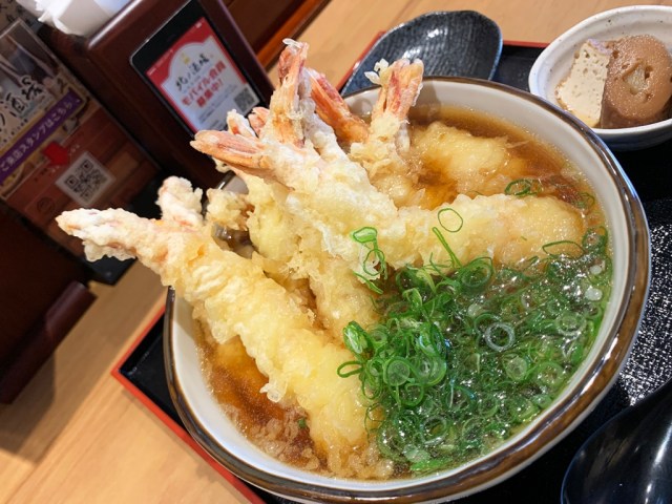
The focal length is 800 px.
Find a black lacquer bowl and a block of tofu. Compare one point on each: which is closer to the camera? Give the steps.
Black lacquer bowl: at (437, 46), depth ≈ 43.4 cm
Block of tofu: at (586, 82), depth ≈ 38.3 cm
Comparison: 38.3 < 43.4
Closer: block of tofu
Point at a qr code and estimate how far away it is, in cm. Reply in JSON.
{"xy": [85, 180], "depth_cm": 42.2}
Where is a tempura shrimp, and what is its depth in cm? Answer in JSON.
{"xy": [394, 226], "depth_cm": 32.4}
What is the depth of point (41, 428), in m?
0.418
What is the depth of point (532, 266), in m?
0.320
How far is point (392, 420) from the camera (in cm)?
30.6
